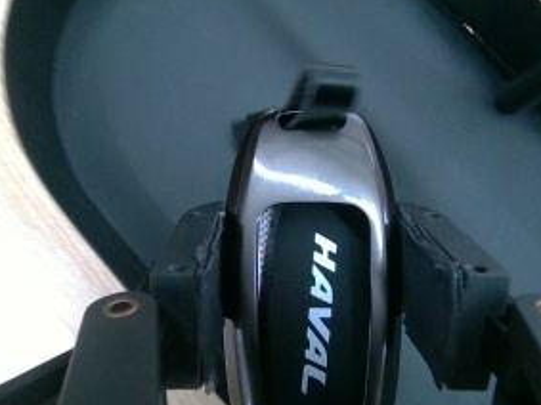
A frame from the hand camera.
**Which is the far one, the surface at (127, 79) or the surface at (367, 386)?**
surface at (127, 79)

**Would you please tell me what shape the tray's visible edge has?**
The tray's visible edge is curved, with a rounded corner.

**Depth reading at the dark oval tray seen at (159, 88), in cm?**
16.0

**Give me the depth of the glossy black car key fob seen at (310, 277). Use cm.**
8.8

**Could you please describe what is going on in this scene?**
A two-fingered gripper is holding a black and silver key fob marked HAVAL. Beneath it is a dark tray with a raised rim, and a pale surface shows at the left side.

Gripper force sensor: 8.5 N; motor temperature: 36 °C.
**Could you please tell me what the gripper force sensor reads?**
It reads 8.5 N.

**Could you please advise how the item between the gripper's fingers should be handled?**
Hold it by its sides with a gentle but steady grip, so that it doesn't slip or get scratched.

